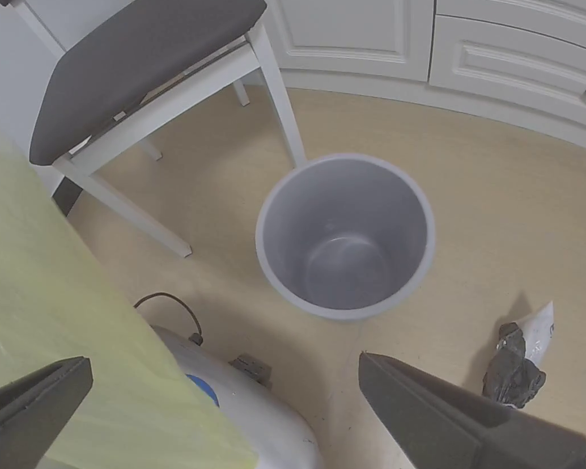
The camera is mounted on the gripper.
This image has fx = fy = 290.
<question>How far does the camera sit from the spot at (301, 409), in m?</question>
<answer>About 0.517 m</answer>
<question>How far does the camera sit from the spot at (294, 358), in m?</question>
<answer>About 0.554 m</answer>
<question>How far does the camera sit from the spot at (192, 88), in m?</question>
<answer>About 0.354 m</answer>
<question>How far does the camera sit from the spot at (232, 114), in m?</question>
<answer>About 0.846 m</answer>
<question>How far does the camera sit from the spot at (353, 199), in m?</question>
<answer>About 0.497 m</answer>
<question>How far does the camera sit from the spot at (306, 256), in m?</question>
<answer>About 0.606 m</answer>
